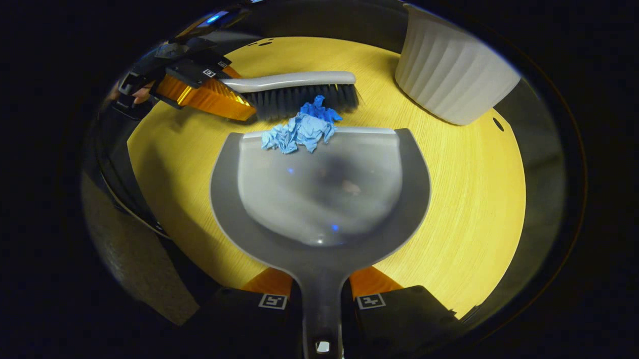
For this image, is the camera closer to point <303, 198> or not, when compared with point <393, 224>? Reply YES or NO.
NO

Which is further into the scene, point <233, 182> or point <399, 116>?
That's point <399, 116>.

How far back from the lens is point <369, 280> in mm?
Roughly 84 mm.

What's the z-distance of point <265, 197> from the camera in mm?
Point <265, 197> sits about 162 mm away.

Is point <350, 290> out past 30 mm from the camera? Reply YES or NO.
YES

